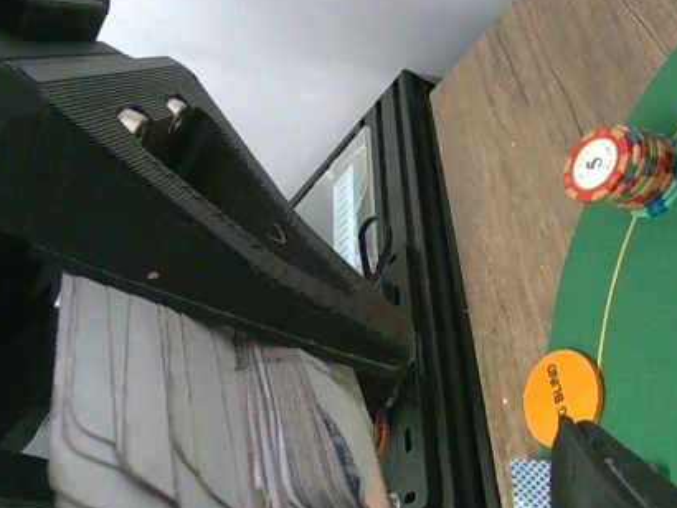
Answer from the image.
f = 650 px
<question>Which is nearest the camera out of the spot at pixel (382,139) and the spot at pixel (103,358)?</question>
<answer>the spot at pixel (103,358)</answer>
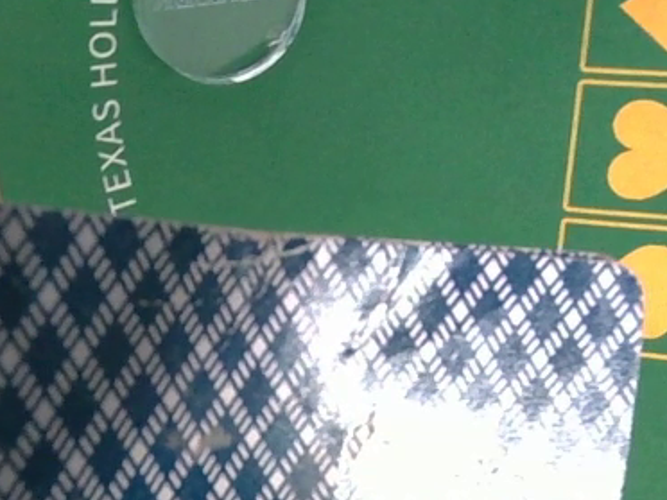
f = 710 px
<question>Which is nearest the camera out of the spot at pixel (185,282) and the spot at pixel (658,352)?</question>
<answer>the spot at pixel (185,282)</answer>
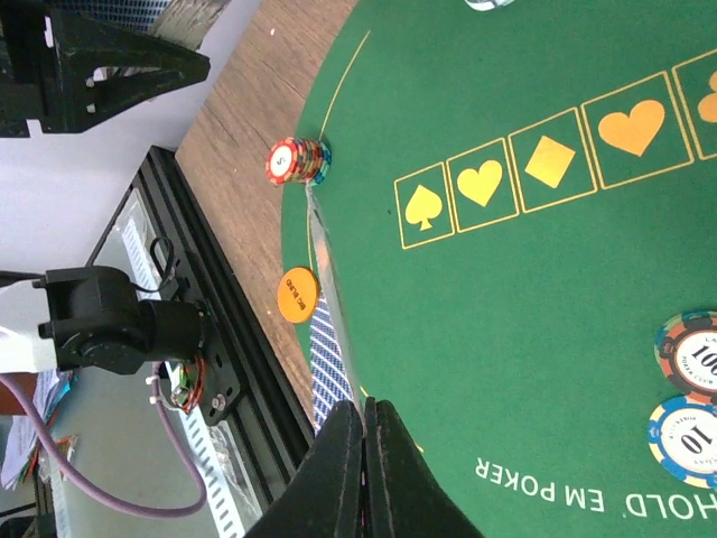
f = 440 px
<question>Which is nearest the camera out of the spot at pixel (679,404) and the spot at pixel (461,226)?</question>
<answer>the spot at pixel (679,404)</answer>
